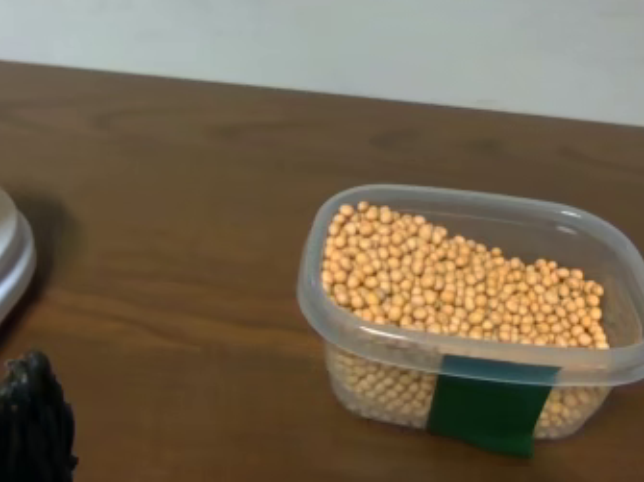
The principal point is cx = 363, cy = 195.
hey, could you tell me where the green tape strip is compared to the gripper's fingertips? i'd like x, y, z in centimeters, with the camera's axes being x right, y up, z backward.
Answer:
(5.4, -5.8, -17.4)
